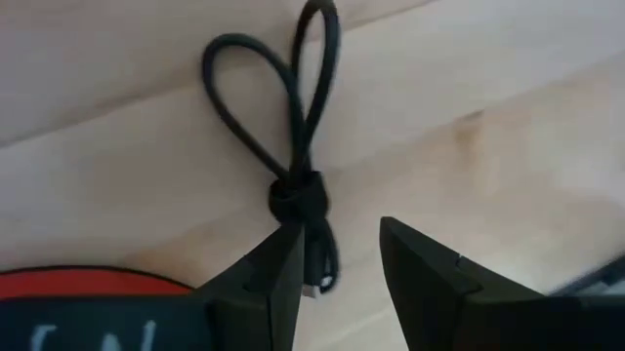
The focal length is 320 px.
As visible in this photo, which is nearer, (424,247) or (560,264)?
(424,247)

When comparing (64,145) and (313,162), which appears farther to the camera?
(313,162)

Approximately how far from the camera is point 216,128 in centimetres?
10.5

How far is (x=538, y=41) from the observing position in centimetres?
13.1

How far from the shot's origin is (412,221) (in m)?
0.152

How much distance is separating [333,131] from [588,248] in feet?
0.708

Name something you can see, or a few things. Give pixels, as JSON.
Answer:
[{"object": "bundled black cable", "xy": [292, 146]}]

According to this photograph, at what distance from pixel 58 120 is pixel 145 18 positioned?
0.130ft

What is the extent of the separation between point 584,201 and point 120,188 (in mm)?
245

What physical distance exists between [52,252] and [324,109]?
105mm

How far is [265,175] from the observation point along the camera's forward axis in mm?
117

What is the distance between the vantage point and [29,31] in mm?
81

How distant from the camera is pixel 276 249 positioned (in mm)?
79

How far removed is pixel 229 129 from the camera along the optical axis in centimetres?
10.6

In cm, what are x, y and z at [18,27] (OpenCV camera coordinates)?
(-7.6, -3.9, 8.0)

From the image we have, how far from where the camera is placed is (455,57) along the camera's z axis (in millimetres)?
123

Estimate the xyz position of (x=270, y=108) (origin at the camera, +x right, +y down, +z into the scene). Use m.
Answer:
(-0.015, -0.024, 0.108)

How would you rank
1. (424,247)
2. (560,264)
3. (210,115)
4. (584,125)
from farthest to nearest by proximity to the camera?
(560,264) → (584,125) → (210,115) → (424,247)
